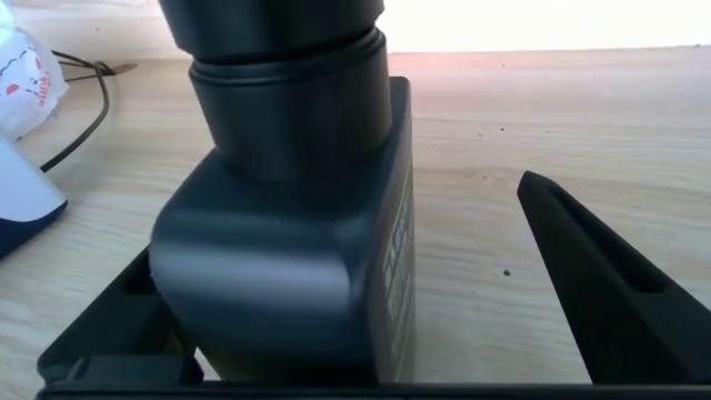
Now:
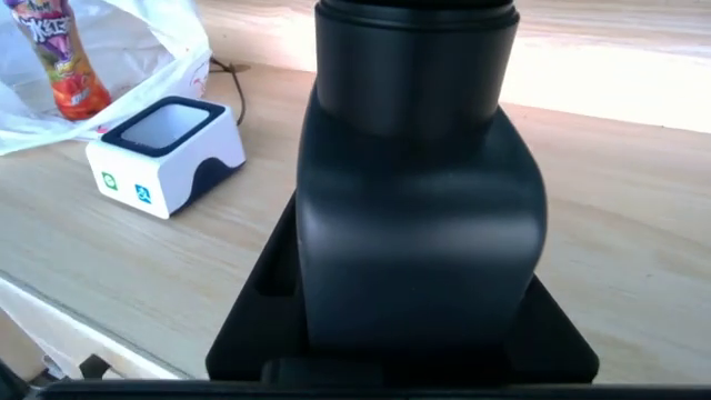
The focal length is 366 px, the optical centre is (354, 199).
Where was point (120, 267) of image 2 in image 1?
out of view
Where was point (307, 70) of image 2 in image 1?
hidden
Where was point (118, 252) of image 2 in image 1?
out of view
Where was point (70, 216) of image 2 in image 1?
out of view
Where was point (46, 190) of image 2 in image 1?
out of view
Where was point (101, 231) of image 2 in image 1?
out of view
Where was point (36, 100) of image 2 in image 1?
out of view
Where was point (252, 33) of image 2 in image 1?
[129, 20]
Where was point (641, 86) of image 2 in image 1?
out of view
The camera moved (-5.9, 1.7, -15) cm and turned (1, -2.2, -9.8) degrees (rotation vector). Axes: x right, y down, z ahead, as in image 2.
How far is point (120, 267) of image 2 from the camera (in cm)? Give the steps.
Same point in image 1: out of view, so can't triangulate
Depth ~ 29.6 cm
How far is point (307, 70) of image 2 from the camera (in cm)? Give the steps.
Same point in image 1: hidden, so can't triangulate
Depth ~ 65.3 cm
